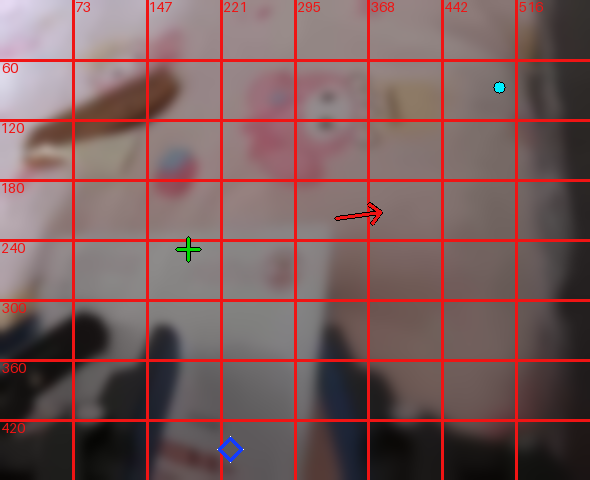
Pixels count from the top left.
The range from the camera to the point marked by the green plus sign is 6 inches.
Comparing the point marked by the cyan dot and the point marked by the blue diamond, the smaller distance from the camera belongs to the point marked by the blue diamond.
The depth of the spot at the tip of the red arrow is 7 inches.
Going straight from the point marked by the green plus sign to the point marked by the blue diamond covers 3 inches.
